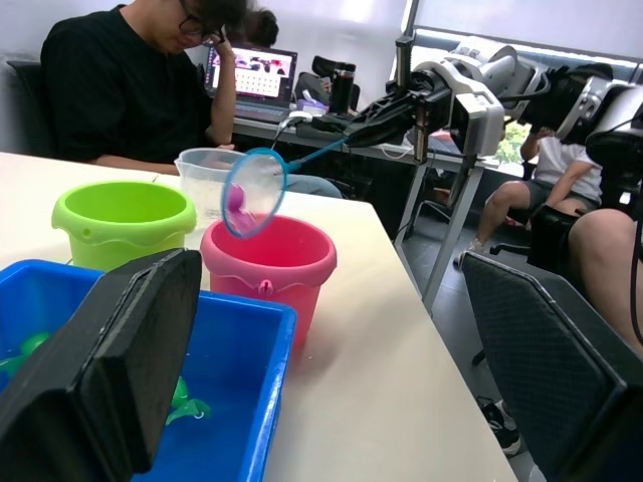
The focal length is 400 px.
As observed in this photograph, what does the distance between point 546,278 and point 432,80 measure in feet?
1.08

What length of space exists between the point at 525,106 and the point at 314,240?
26.0cm

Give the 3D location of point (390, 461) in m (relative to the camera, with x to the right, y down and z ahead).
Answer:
(0.051, 0.151, 0.267)

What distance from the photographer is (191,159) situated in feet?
1.84

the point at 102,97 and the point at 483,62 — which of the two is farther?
the point at 102,97

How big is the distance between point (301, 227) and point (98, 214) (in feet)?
0.67

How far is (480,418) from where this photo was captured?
317mm

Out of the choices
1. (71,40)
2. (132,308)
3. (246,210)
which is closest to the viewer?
(132,308)

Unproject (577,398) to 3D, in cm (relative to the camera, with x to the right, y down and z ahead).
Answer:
(4.1, 2.5, 6.1)

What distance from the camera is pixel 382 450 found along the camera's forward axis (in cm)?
27.4

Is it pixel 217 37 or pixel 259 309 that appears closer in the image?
pixel 259 309

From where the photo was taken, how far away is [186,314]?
3.44 inches

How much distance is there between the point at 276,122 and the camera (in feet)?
4.16

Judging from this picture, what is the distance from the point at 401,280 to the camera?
0.50 meters

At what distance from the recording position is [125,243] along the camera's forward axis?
32.2 cm

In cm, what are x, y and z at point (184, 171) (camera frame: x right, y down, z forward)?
(-17.2, -9.0, 51.2)

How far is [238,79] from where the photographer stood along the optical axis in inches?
56.92

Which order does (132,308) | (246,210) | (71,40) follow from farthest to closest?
(71,40) > (246,210) > (132,308)

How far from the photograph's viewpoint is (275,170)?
1.127ft

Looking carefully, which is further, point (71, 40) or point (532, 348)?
point (71, 40)

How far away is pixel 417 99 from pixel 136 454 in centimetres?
34.4

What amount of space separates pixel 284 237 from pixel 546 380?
0.31 meters

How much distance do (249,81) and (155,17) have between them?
549 millimetres
